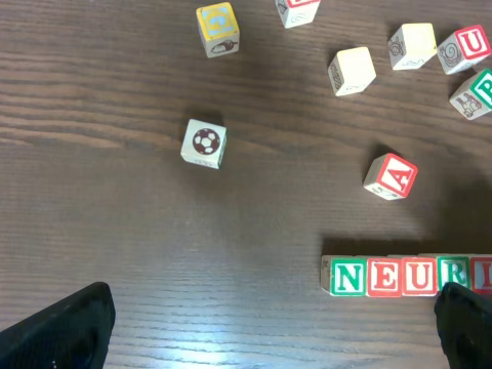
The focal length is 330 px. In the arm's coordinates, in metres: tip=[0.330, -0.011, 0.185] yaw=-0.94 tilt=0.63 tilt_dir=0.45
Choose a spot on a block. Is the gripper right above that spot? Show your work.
Block: at (215, 16)
Where the gripper would land: (240, 260)
Gap right in the picture ≈ -0.027 m
Gap up in the picture ≈ 0.202 m
Picture right, in the arm's axes = (cos(yaw), sin(yaw)) = (cos(-0.94), sin(-0.94)) = (0.590, -0.808)
Picture up, in the arm's axes = (-sin(yaw), cos(yaw)) = (0.808, 0.590)
Move = gap right × picture right + gap up × picture up = -0.027 × (0.590, -0.808) + 0.202 × (0.808, 0.590) = (0.147, 0.141) m
Target = tip + move = (0.330, -0.011) + (0.147, 0.141) = (0.477, 0.130) m
Length of the move = √(0.147² + 0.141²) = 0.204 m
Lined up (within 0.02 m)? 0.204 ≥ 0.02, so no
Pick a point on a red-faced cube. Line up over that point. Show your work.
Red-faced cube: at (384, 268)
Where the gripper would land: (240, 260)
Gap right in the picture ≈ 0.115 m
Gap up in the picture ≈ -0.004 m
Picture right, in the arm's axes = (cos(yaw), sin(yaw)) = (cos(-0.94), sin(-0.94)) = (0.590, -0.808)
Picture up, in the arm's axes = (-sin(yaw), cos(yaw)) = (0.808, 0.590)
Move = gap right × picture right + gap up × picture up = 0.115 × (0.590, -0.808) + (-0.004) × (0.808, 0.590) = (0.065, -0.095) m
Target = tip + move = (0.330, -0.011) + (0.065, -0.095) = (0.395, -0.106) m
Length of the move = √(0.065² + (-0.095)²) = 0.115 m
Lined up before moving (within 0.02 m)? 0.115 ≥ 0.02, so no
